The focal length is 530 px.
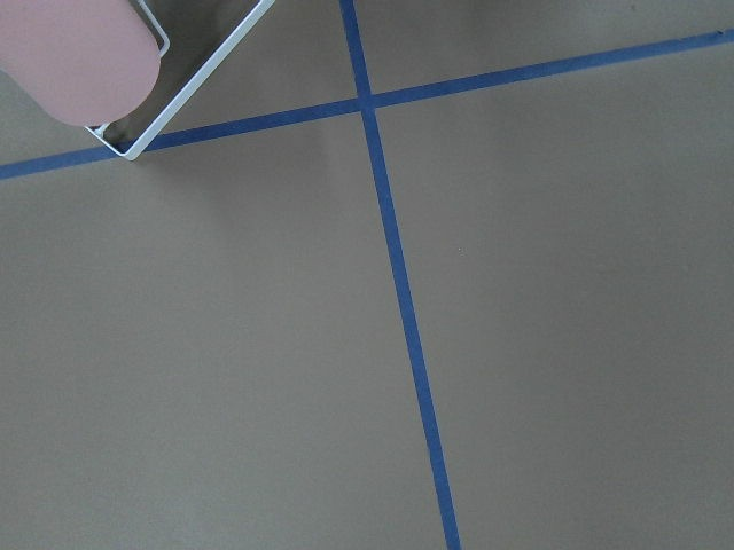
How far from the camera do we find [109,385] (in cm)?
37.3

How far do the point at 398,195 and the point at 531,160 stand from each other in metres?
0.10

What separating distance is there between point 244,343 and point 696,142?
357 mm

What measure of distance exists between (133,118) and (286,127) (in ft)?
0.34

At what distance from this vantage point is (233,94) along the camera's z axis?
0.38 metres

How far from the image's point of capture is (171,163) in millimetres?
376

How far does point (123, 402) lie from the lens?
0.37 metres

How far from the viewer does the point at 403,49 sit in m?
0.38

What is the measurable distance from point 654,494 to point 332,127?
0.35 m

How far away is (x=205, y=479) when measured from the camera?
37.5cm

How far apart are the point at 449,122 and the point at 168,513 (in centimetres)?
34.1

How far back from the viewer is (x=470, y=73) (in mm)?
382

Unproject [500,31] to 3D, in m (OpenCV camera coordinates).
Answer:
(0.096, -0.177, 0.383)

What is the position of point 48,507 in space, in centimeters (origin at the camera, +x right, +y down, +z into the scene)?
(-22.3, 16.1, 37.1)

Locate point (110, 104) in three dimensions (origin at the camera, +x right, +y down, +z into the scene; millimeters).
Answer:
(-143, -97, 297)

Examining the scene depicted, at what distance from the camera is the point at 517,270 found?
383mm

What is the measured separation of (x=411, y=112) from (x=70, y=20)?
215 mm

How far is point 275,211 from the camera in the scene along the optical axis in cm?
37.8
